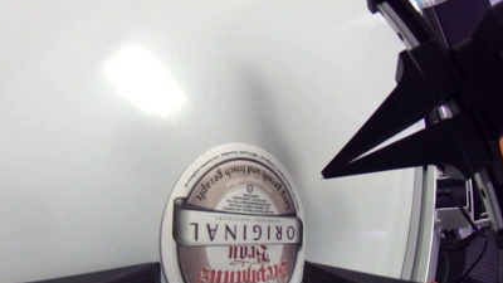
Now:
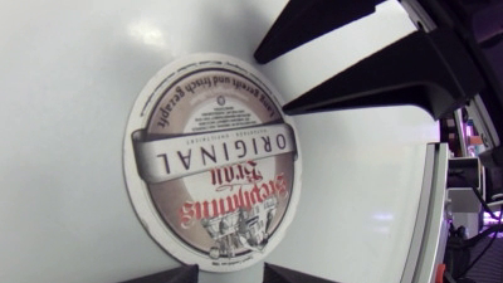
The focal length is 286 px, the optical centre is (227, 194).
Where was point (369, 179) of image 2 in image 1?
[363, 218]
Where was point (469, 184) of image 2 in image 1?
[457, 203]
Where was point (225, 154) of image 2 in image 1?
[244, 234]
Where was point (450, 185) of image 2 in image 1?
[440, 207]
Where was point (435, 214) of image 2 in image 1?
[427, 233]
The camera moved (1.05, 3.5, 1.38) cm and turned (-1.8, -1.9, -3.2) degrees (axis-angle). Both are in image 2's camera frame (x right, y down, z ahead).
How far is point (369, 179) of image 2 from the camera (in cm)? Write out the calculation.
In image 1: (363, 218)
Lens distortion: too large to triangulate
Depth ≈ 22.9 cm
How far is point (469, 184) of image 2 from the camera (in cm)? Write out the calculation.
In image 1: (457, 203)
Lens distortion: too large to triangulate
Depth ≈ 30.3 cm
